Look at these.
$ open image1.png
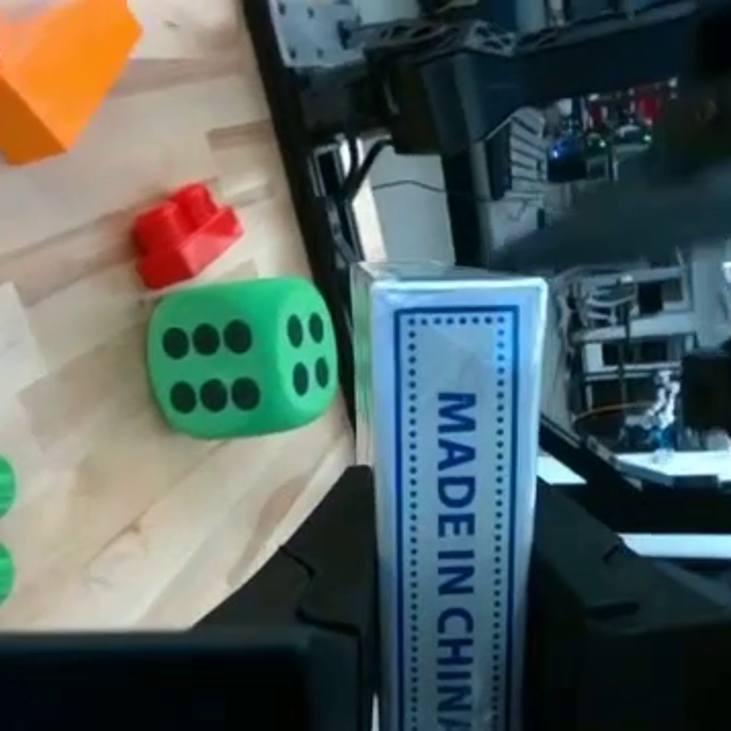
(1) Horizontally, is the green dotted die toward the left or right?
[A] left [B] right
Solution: A
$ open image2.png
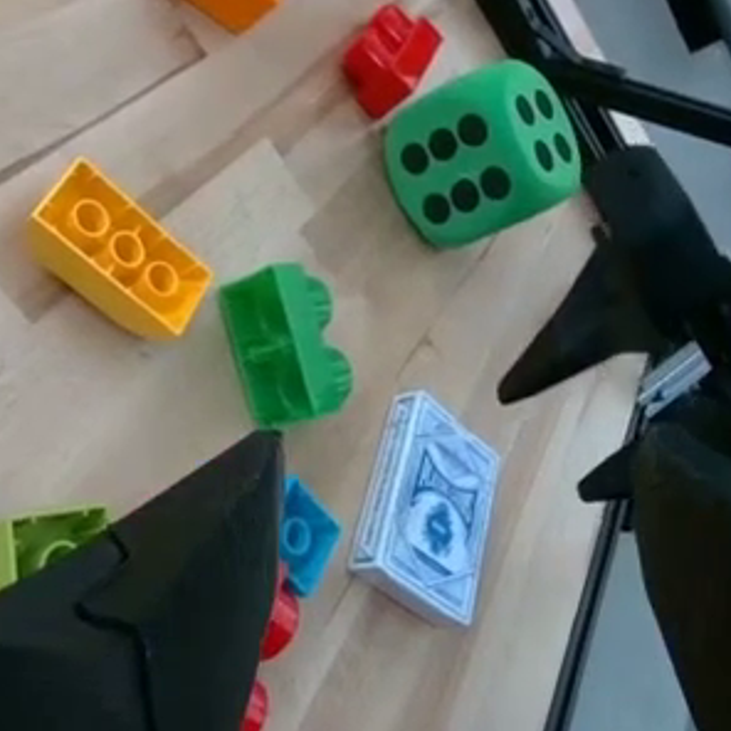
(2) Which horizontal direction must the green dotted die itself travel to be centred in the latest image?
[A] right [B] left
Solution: B
